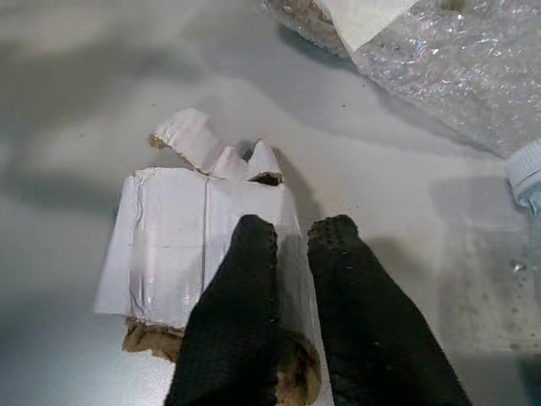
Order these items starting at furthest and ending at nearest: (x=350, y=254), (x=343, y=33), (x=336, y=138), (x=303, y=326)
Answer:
(x=336, y=138) > (x=343, y=33) > (x=303, y=326) > (x=350, y=254)

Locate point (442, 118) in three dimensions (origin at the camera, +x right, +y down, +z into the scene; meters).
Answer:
(0.070, -0.033, 0.139)

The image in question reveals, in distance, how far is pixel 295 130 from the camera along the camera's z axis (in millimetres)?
156

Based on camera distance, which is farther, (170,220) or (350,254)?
(170,220)

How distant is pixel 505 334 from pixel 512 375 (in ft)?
0.038

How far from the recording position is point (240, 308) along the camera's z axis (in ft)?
0.209

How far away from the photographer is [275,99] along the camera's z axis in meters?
0.165

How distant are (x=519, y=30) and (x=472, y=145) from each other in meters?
0.045

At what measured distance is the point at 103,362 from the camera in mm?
120

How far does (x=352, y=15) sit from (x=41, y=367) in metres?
0.165

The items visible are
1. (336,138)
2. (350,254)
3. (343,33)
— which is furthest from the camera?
(336,138)

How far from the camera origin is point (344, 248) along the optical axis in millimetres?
79

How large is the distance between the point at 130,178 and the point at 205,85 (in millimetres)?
66

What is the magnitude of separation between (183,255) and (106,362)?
0.046m

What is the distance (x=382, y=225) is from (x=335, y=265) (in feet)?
0.210

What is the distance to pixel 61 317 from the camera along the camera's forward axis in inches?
5.03

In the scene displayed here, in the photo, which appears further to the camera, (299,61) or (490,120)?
(299,61)

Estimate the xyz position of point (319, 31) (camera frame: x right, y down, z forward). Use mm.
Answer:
(21, -72, 147)

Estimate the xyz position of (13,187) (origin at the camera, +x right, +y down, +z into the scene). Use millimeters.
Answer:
(-117, -6, 157)

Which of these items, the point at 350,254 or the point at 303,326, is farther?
the point at 303,326

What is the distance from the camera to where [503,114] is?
5.31 inches

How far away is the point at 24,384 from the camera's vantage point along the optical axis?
11.9 cm

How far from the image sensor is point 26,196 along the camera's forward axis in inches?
6.04
